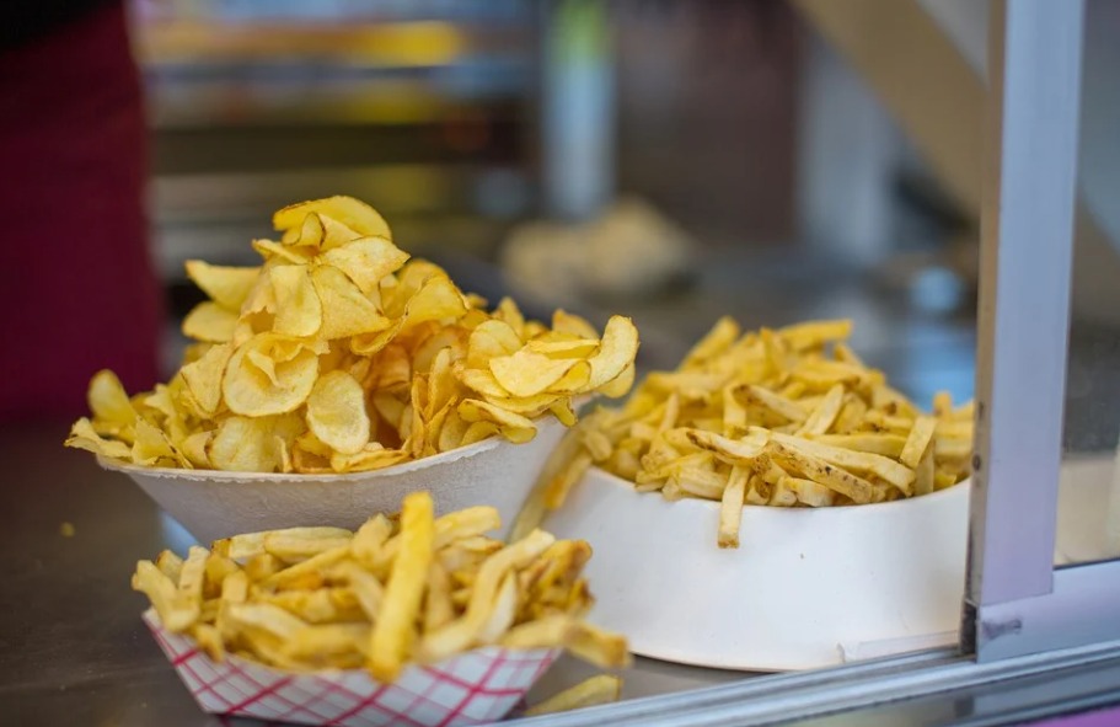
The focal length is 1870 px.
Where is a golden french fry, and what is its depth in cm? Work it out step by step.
Position in the image: (403, 588)
Edge pixels: (384, 679), (425, 492)
Span in pixels = sqrt((425 - 384)^2 + (679 - 492)^2) = 191 px
True span ≈ 7.3 cm
Distance from the camera = focal length * true span / span in pixels = 1870 * 7.3 / 191 = 71.5 cm
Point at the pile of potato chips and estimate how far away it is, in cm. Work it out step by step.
Position in the image: (352, 359)
Edge pixels: (91, 384), (637, 335)
Span in pixels = sqrt((637 - 91)^2 + (384 - 335)^2) = 548 px
True span ≈ 24.5 cm
Distance from the camera = focal length * true span / span in pixels = 1870 * 24.5 / 548 = 83.6 cm
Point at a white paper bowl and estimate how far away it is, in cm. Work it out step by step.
Position in the image: (353, 491)
Edge pixels: (102, 465), (541, 465)
Span in pixels = 541 - 102 = 439 px
True span ≈ 19.5 cm
Distance from the camera = focal length * true span / span in pixels = 1870 * 19.5 / 439 = 83.1 cm
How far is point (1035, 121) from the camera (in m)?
0.772
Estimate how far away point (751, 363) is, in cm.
100.8
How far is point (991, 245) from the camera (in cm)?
78.3
